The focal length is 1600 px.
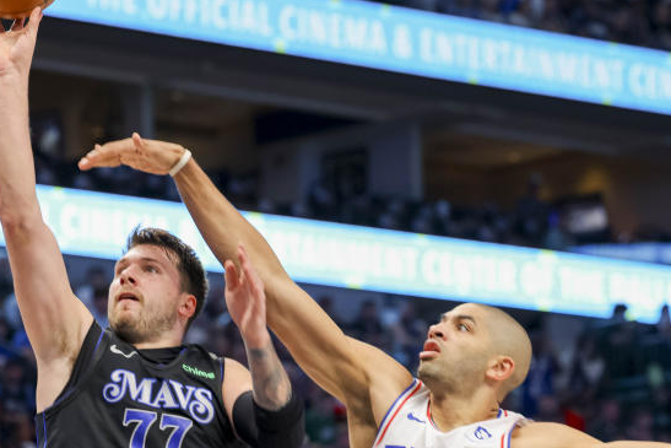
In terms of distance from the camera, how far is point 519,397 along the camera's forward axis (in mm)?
19965

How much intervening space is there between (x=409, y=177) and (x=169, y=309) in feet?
75.6

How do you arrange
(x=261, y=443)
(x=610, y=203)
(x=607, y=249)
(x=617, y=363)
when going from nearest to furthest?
(x=261, y=443) < (x=617, y=363) < (x=607, y=249) < (x=610, y=203)

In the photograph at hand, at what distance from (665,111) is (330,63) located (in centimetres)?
611

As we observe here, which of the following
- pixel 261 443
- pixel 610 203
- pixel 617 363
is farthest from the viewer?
pixel 610 203

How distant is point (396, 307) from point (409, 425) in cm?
1815

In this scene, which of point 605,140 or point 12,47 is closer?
point 12,47

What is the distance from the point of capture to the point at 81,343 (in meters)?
4.82

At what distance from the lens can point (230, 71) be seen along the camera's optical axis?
83.8 feet

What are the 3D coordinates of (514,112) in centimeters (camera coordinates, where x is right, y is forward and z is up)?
(282, 2510, 176)

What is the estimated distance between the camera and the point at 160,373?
4816mm

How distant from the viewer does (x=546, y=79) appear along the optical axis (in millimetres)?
24819

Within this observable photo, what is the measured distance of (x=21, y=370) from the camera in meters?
16.0

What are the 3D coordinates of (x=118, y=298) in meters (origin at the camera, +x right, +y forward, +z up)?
(-0.67, 4.96, -0.23)

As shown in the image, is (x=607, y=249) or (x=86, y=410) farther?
(x=607, y=249)

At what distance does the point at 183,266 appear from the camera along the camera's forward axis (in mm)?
4984

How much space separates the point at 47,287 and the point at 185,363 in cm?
49

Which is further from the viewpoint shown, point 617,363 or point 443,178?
point 443,178

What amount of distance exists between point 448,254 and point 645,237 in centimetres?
463

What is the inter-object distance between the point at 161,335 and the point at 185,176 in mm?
861

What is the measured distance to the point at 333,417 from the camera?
17909mm

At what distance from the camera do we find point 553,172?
31.8 metres

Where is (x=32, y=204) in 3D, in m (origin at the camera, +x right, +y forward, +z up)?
(-0.88, 4.70, 0.06)
